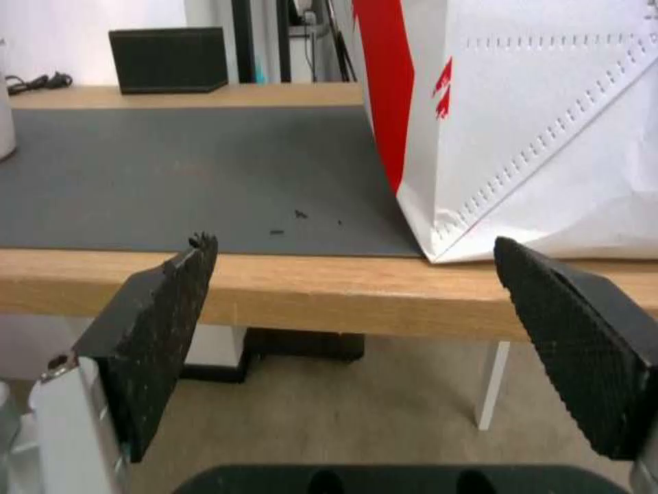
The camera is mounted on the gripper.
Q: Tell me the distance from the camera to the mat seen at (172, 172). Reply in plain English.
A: Around 35.5 cm.
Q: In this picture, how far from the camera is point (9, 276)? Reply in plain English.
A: About 23.1 cm.
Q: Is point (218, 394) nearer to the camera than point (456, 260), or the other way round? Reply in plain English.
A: Point (456, 260) is nearer the lens.
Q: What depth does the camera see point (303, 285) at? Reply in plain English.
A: It's roughly 20.1 cm from the lens.
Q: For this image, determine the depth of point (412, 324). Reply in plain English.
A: Estimated at 19.7 cm.
